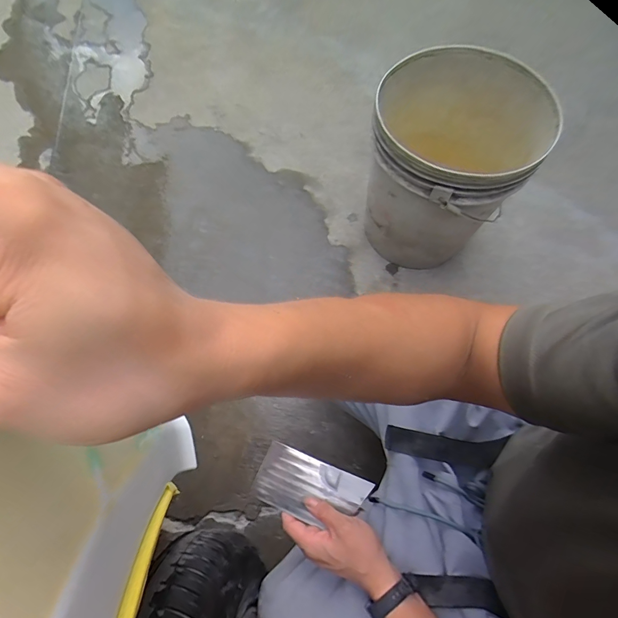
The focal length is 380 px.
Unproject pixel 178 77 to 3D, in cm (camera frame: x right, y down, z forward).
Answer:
(-38.7, -68.2, 114.5)

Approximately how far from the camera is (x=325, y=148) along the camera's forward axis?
1078 mm

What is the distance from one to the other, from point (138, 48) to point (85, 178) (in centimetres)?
45.9

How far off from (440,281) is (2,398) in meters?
0.966

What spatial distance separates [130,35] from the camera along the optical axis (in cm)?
119.4

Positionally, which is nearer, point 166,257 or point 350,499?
point 350,499

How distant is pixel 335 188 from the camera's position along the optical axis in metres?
1.039

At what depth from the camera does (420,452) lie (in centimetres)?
49.3

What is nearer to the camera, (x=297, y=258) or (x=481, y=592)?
(x=481, y=592)

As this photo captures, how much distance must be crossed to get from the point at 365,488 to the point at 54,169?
1130mm

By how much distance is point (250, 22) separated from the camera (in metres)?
1.277

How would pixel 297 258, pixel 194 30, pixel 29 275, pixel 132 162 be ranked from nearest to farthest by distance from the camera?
pixel 29 275 < pixel 297 258 < pixel 132 162 < pixel 194 30

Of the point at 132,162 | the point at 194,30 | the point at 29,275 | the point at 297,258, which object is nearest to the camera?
the point at 29,275

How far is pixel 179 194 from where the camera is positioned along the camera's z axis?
3.313ft

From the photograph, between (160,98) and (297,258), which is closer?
(297,258)

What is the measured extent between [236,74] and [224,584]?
121.3 cm

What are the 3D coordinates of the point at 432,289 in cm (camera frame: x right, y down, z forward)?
(31.3, -5.0, 97.2)

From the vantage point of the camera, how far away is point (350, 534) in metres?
0.421

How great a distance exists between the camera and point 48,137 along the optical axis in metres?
1.082

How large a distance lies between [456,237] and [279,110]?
2.097 feet

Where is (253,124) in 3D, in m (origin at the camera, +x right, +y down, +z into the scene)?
(-0.162, -0.531, 1.116)

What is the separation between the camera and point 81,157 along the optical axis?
1.065m

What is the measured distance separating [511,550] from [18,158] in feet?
4.551
